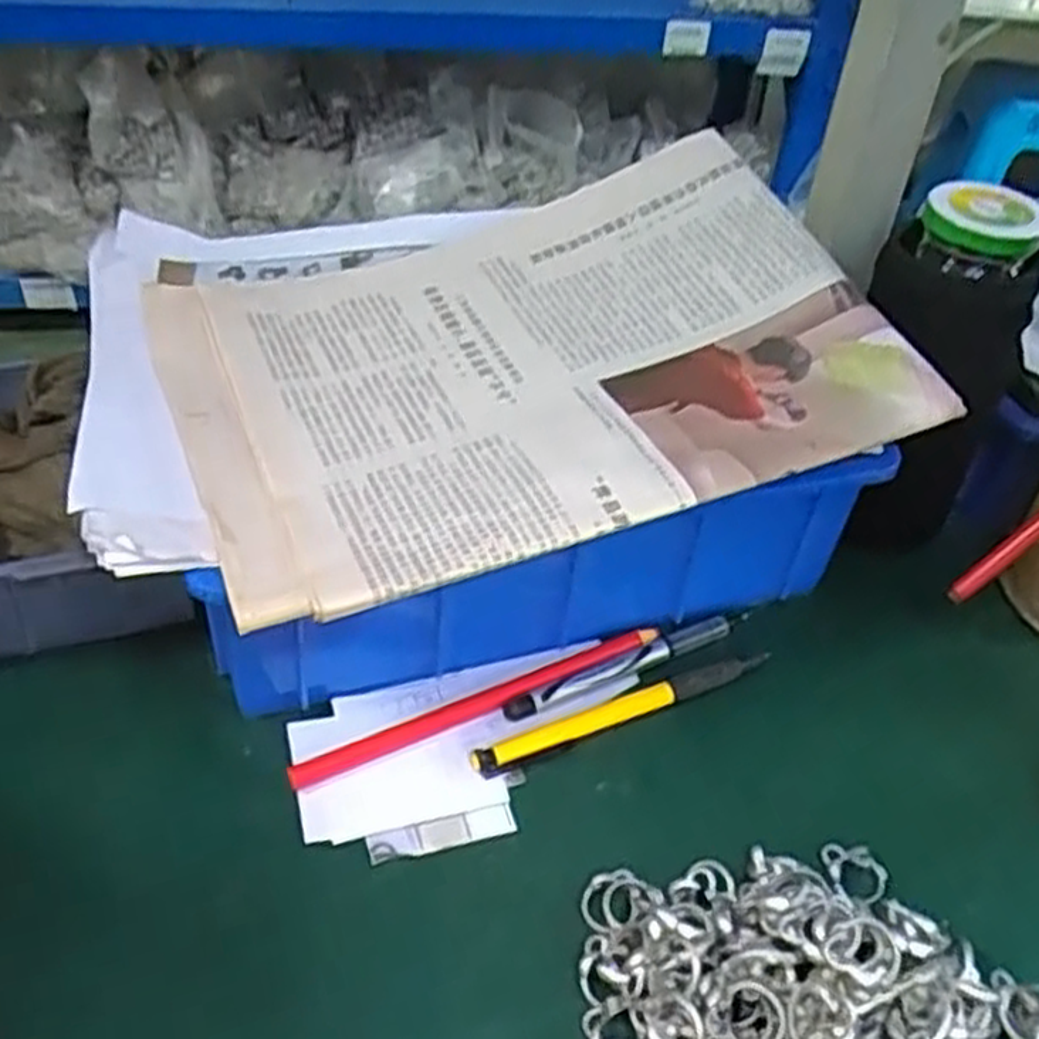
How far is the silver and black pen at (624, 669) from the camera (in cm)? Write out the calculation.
Edge pixels: (509, 720), (749, 612)
Physical span across the line of sight ≈ 11.2 cm
Apparent span = sqrt((749 - 509)^2 + (720 - 612)^2) = 263 px
Focal length ≈ 1030 px
Distance from the camera = focal length * physical span / apparent span = 1030 * 11.2 / 263 = 43.9 cm
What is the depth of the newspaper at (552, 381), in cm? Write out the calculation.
Edge pixels: (230, 614), (956, 391)
Physical span across the line of sight ≈ 31.2 cm
Apparent span = sqrt((956 - 230)^2 + (614 - 391)^2) = 759 px
Distance from the camera = focal length * physical span / apparent span = 1030 * 31.2 / 759 = 42.3 cm
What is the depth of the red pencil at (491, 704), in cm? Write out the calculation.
Edge pixels: (288, 781), (658, 634)
Physical span across the line of sight ≈ 15.7 cm
Apparent span = sqrt((658 - 288)^2 + (781 - 634)^2) = 398 px
Distance from the camera = focal length * physical span / apparent span = 1030 * 15.7 / 398 = 40.6 cm
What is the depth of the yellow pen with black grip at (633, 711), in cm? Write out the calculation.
Edge pixels: (473, 768), (765, 654)
Physical span across the line of sight ≈ 12.6 cm
Apparent span = sqrt((765 - 473)^2 + (768 - 654)^2) = 313 px
Distance from the camera = focal length * physical span / apparent span = 1030 * 12.6 / 313 = 41.5 cm
